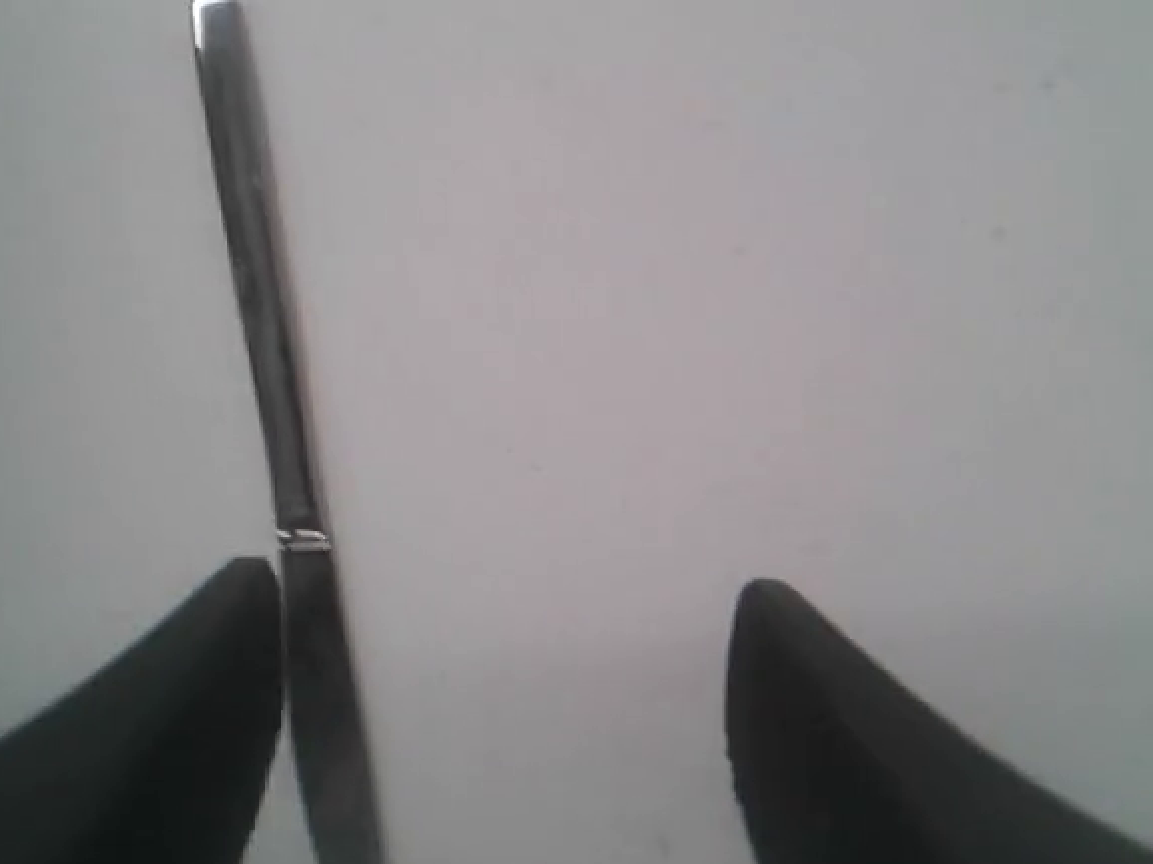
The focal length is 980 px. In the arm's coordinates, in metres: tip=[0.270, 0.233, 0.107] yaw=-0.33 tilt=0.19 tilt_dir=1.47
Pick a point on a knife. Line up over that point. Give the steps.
Knife: pixel (288, 481)
Where the gripper would land: (522, 497)
Gap right in the image ≈ -0.053 m
Gap up in the image ≈ 0.003 m
Image right, in the arm's axes = (cos(yaw), sin(yaw)) = (cos(-0.33), sin(-0.33)) = (0.946, -0.324)
Image up, in the arm's axes = (-sin(yaw), cos(yaw)) = (0.324, 0.946)
Move = gap right · image right + gap up · image up = -0.053 · (0.946, -0.324) + 0.003 · (0.324, 0.946) = (-0.049, 0.020) m
Goal = tip + move = (0.270, 0.233) + (-0.049, 0.020) = (0.221, 0.253) m
Length of the move = √((-0.049)² + 0.020²) = 0.053 m
Already lined up (within 0.02 m)? 0.053 ≥ 0.02, so no
